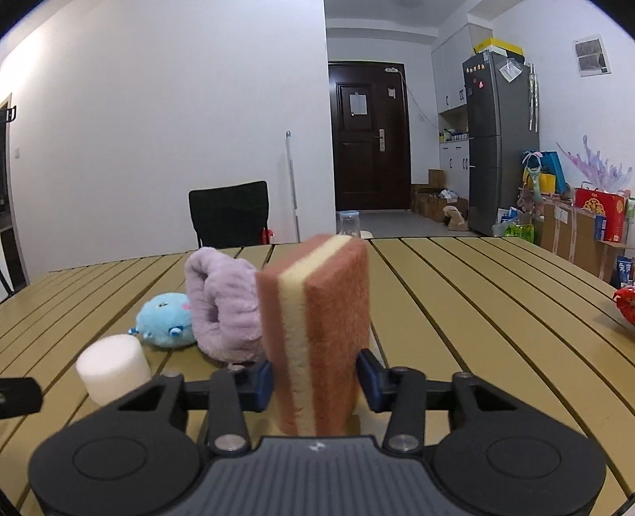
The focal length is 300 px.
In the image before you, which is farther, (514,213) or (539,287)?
(514,213)

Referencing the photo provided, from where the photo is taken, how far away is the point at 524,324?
0.238 meters

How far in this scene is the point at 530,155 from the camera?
1.759 m

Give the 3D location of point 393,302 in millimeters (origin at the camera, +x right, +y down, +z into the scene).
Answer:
(79, 17, 305)

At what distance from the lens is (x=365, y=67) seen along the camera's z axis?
317.3 cm

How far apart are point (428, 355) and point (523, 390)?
82mm

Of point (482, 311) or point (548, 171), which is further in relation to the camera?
point (548, 171)

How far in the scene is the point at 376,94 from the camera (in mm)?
3329

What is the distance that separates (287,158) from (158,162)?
0.813 metres

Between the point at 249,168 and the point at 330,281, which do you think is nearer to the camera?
the point at 330,281

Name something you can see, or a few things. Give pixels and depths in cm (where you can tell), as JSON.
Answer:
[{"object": "pink-and-cream sponge", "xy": [318, 330], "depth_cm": 10.6}, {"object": "grey fridge", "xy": [502, 139], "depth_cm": 193.0}, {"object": "dark door", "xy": [371, 139], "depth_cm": 357.5}, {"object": "red wrapper", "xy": [625, 308]}]

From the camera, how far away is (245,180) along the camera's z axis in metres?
1.607

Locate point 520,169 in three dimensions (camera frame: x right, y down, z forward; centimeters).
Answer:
(178.5, -104.3, 201.4)

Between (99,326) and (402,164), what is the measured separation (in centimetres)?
409.0

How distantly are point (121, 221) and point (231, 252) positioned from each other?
1656 millimetres

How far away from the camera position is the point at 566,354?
7.27 inches

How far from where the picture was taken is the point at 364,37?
9.750 ft

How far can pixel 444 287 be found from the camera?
0.331 metres
